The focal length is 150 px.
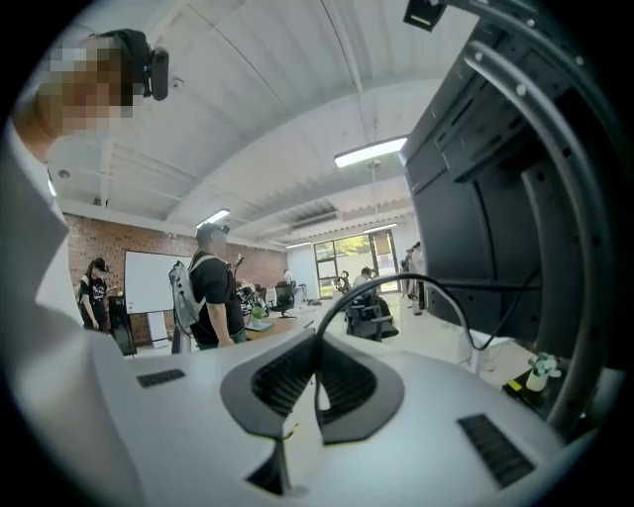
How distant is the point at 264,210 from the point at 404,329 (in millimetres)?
3845

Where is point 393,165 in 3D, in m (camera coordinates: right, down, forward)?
(1.433, -1.580, 2.357)

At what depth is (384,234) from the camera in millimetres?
4556

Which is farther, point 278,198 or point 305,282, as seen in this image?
point 305,282

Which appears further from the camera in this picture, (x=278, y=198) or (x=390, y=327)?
(x=278, y=198)

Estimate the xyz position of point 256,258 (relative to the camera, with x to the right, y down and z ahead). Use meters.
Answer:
(-1.987, 0.257, 4.720)

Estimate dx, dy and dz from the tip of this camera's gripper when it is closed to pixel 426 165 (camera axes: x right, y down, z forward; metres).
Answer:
(0.388, -0.348, 0.298)

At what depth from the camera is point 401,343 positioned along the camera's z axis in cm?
180.2

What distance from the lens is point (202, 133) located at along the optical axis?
1.262 metres

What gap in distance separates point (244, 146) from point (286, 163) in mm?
773

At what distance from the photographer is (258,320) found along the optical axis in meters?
1.360

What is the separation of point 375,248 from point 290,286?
2.896 metres

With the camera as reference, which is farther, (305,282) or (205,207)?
(305,282)

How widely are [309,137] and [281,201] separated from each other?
1.757 metres

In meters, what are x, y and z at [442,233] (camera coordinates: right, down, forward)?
(0.396, -0.057, 0.385)

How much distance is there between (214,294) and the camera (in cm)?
78.3

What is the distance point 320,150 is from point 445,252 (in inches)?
87.01

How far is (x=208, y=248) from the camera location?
0.982 metres

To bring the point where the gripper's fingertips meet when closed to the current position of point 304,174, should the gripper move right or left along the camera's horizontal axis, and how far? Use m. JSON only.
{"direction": "left", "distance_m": 0.201}

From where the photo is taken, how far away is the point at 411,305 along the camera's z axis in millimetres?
3222

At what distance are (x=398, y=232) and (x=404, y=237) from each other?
246 mm

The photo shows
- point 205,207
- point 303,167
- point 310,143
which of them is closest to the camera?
point 310,143

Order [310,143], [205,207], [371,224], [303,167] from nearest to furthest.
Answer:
[310,143], [303,167], [205,207], [371,224]

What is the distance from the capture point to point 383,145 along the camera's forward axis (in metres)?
1.419

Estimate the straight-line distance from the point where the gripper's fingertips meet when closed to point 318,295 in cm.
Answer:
499.8

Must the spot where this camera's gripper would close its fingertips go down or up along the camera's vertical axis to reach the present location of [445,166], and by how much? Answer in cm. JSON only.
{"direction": "up", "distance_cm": 30.2}

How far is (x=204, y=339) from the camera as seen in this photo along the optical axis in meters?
0.830
